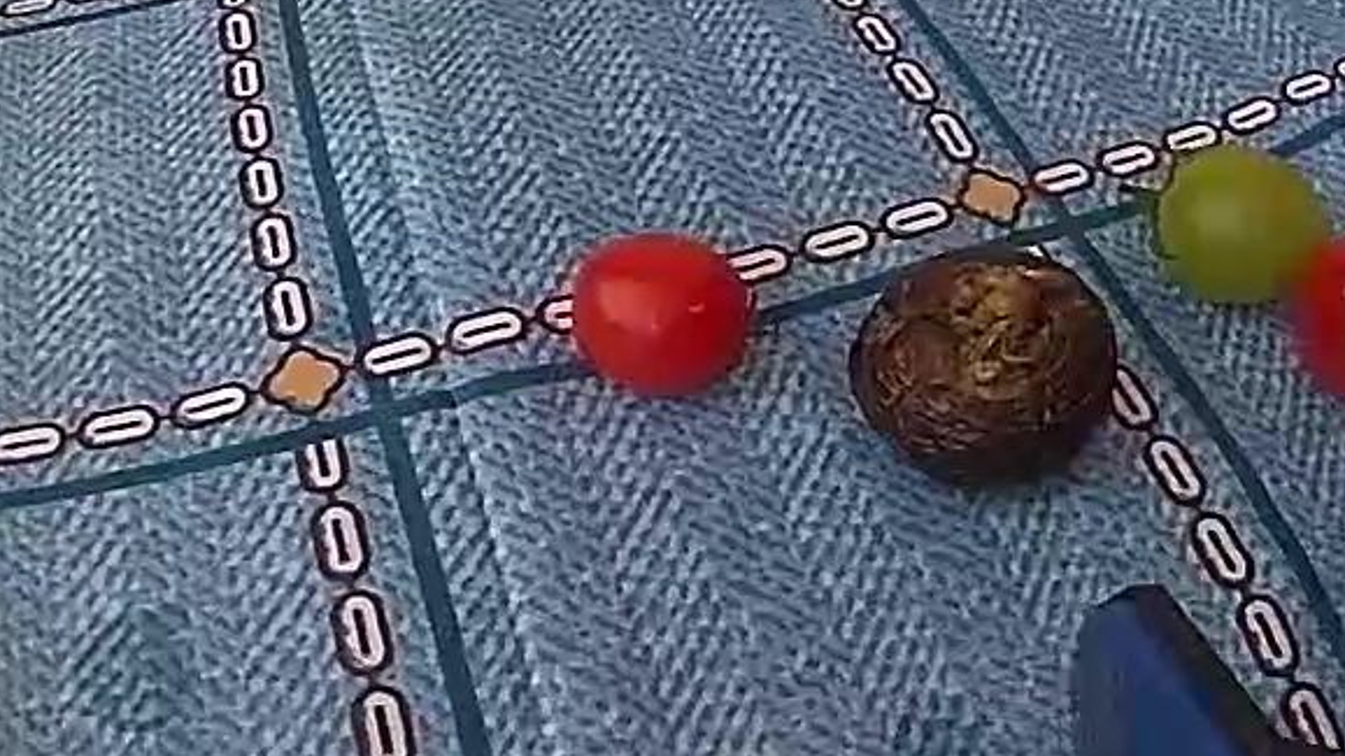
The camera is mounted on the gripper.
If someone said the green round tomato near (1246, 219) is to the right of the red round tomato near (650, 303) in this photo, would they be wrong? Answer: no
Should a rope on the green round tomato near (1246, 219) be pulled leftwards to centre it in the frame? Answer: yes
